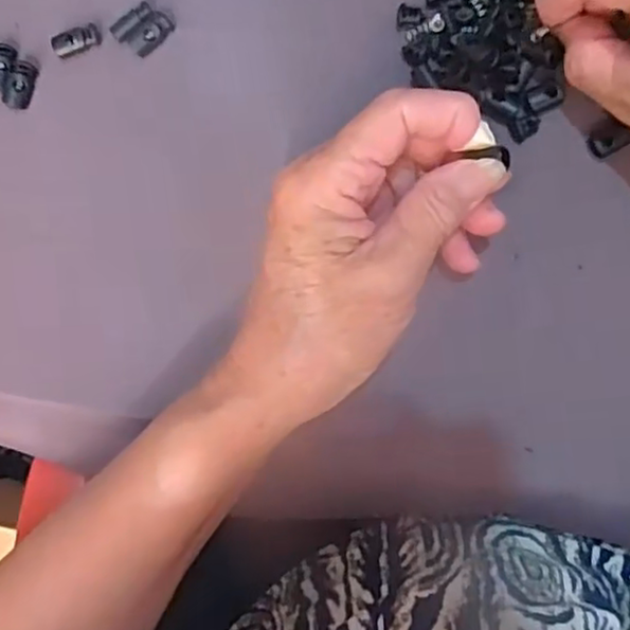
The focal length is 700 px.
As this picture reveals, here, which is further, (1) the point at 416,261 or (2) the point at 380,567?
(2) the point at 380,567

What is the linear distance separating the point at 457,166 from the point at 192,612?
0.297m

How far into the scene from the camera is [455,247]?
27.3 centimetres

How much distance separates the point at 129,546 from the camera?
0.256 metres

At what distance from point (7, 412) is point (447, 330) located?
0.198 m

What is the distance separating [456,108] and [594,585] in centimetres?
20.3

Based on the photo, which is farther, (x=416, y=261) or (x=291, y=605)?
(x=291, y=605)

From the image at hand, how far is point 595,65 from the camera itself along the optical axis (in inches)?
10.17

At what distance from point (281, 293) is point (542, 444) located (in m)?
0.129

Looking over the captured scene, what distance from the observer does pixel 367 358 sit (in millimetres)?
244

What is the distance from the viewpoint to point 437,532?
324 millimetres

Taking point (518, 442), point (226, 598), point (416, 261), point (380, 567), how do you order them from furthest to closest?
point (226, 598) > point (380, 567) > point (518, 442) > point (416, 261)

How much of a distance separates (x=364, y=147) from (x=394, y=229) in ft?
0.096

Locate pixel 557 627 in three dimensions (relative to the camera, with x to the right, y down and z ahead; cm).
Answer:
(9.4, 12.1, 27.5)

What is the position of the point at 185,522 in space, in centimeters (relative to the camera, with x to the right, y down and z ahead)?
(-4.8, 7.7, 26.4)

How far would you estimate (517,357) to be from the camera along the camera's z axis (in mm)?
285

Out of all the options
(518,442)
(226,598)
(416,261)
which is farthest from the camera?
(226,598)

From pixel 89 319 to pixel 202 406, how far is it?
98mm

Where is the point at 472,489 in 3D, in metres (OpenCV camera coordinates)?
(0.066, 0.073, 0.296)

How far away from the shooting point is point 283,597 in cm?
33.8

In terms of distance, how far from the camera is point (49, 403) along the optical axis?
315 mm

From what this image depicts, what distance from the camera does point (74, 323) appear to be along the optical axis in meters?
0.319
